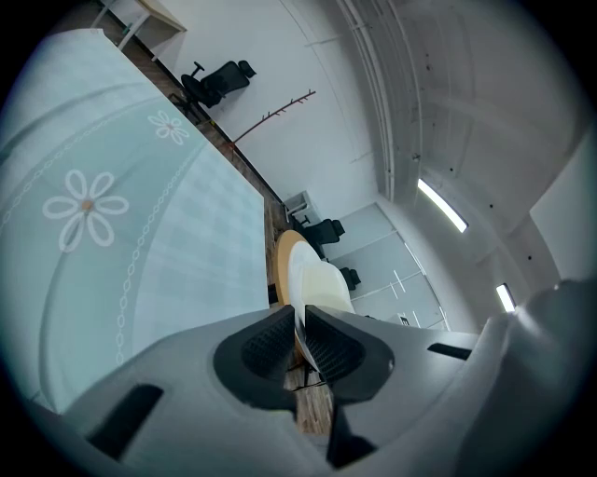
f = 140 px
Which one is closer up, point 389,187 or point 390,169?
Point 390,169

Range to point 390,245? (in feet)
9.2 ft

What's the depth of point 307,163 in this frame? (in feet)
8.8 ft

Tell me how far into the scene point 423,173 sits, measured from the camera. (in feet)
7.6 ft

Of point 362,262 and point 188,149, which has the smaller depth?
Point 188,149

